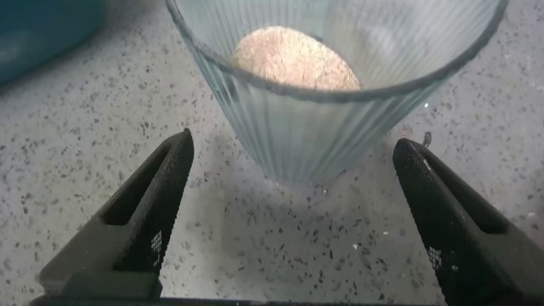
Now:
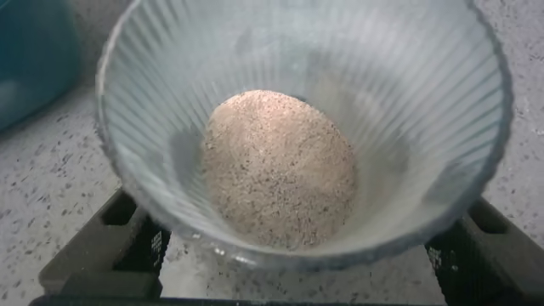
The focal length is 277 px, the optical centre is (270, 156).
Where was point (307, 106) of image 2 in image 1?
[323, 46]
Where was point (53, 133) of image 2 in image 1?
[80, 73]
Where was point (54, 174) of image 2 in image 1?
[83, 110]
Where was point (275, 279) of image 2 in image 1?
[287, 205]
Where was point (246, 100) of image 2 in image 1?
[269, 34]
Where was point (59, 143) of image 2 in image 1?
[86, 82]
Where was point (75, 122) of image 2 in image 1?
[100, 64]
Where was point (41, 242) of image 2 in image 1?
[73, 168]
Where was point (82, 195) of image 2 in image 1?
[110, 129]
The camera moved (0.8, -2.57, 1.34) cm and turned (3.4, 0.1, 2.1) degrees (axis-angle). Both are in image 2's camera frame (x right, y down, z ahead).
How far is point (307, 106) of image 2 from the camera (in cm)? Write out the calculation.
Match in image 1: (323, 46)
Lens distortion: small
With the camera's turn undone = (323, 46) rotated by (-3.4, -0.1, -2.1) degrees = (318, 63)
Parallax in y = 63 - 106 = -43 px
Pixels from centre = 63 - 156 = -93 px
Depth = (focal length * move down - pixels from centre * move ahead) / parallax = (277 * (-2.57) - (-93) * 1.34) / (-43) = (-711.89 - (-124.62)) / (-43) = -587.27 / (-43) = 13.7 cm
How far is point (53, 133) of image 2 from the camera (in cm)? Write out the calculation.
Match in image 1: (80, 73)
Lens distortion: small
With the camera's turn undone = (80, 73) rotated by (-3.4, -0.1, -2.1) degrees = (80, 97)
Parallax in y = 97 - 133 = -36 px
Pixels from centre = 97 - 156 = -59 px
Depth = (focal length * move down - pixels from centre * move ahead) / parallax = (277 * (-2.57) - (-59) * 1.34) / (-36) = (-711.89 - (-79.06)) / (-36) = -632.83 / (-36) = 17.6 cm
